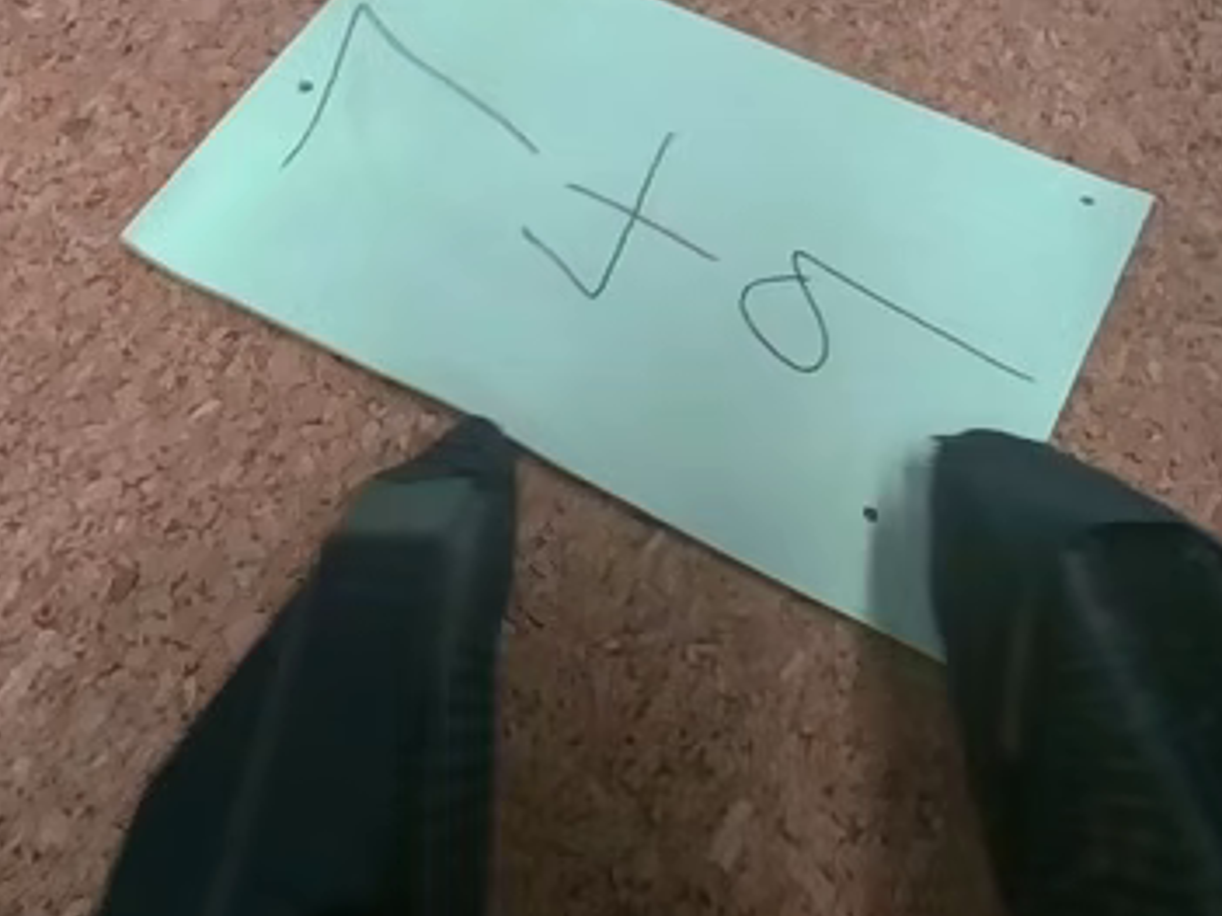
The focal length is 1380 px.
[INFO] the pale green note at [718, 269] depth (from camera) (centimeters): 11.8
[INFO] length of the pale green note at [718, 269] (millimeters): 77
